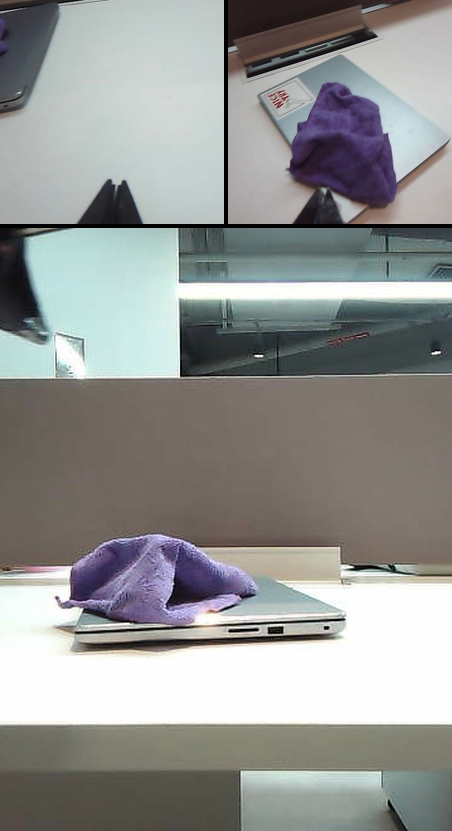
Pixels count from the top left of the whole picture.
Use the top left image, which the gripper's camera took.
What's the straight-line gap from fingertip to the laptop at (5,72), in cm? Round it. roughly 36 centimetres
